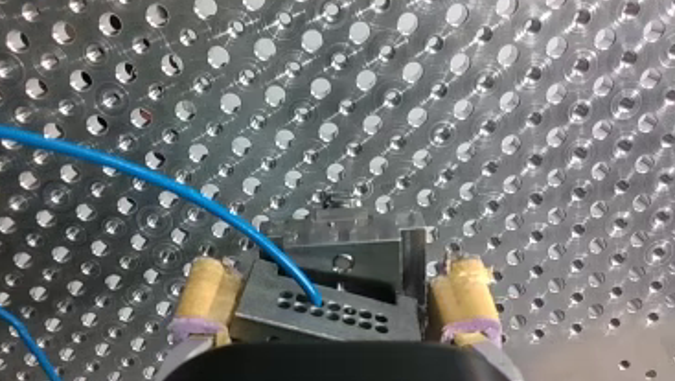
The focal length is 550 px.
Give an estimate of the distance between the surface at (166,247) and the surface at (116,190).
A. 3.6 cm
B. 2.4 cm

A

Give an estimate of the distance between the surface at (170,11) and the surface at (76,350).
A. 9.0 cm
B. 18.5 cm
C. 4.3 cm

B

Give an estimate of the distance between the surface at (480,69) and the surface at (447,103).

2.0 cm

